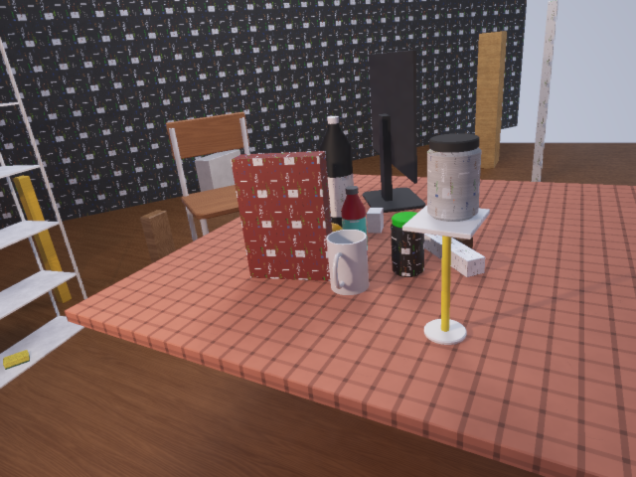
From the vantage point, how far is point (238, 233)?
1.318m

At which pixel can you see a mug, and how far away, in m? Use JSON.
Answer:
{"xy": [348, 261], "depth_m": 0.885}

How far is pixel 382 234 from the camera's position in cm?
120.7

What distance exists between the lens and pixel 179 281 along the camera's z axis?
1.049m

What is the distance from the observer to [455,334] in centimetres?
74.4

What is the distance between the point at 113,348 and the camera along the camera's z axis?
1.917 m

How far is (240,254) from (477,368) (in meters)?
0.682

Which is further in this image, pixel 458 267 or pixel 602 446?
pixel 458 267

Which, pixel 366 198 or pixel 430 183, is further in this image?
pixel 366 198

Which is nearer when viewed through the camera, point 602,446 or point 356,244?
point 602,446

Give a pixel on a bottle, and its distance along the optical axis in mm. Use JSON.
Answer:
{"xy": [337, 166], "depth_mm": 1192}

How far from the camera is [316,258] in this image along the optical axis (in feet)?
3.170

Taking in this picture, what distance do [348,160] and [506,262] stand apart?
1.583 ft

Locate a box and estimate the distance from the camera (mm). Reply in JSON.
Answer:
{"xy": [460, 255], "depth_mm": 949}

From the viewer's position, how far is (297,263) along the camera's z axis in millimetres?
984

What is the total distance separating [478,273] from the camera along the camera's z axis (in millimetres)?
943

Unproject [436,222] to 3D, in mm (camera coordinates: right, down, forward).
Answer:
(180, -25, 668)

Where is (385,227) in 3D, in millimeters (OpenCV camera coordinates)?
(191, -33, 1252)

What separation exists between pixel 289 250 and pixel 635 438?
26.21 inches

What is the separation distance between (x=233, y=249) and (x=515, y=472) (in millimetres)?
974

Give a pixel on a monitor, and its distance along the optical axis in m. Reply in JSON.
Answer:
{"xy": [395, 127], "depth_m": 1.302}
